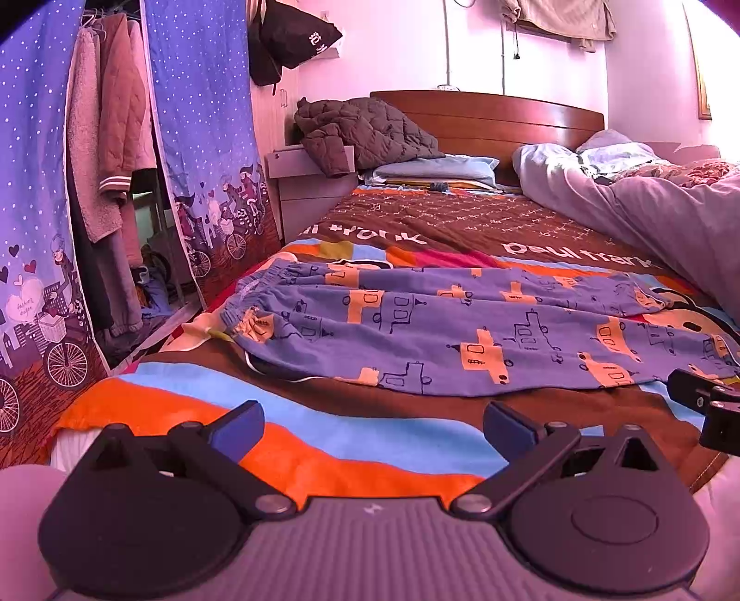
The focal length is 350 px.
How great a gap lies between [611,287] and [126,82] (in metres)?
1.109

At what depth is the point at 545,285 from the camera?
496 mm

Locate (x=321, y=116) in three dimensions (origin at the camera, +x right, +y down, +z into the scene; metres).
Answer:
(-0.266, -1.031, 1.516)

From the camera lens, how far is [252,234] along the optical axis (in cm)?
119.1

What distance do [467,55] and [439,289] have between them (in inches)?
80.48

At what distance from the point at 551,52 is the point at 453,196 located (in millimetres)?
1457

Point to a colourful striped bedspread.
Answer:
[324,444]

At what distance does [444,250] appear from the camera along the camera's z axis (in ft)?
2.171

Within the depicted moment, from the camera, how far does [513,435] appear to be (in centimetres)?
10.6

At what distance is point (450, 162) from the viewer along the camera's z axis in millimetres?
1601

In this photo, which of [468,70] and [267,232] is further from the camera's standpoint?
[468,70]

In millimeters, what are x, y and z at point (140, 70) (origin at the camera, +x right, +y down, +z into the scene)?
(-593, -634, 539)

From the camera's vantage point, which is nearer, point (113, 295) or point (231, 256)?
point (113, 295)

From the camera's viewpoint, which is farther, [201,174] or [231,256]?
[231,256]

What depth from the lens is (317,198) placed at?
162.4cm

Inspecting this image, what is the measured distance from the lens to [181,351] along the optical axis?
0.978 ft

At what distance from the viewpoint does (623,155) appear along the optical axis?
1.157 meters

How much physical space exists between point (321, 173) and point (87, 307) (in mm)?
1202

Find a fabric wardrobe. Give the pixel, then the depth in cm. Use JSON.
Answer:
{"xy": [199, 139], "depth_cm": 87.2}
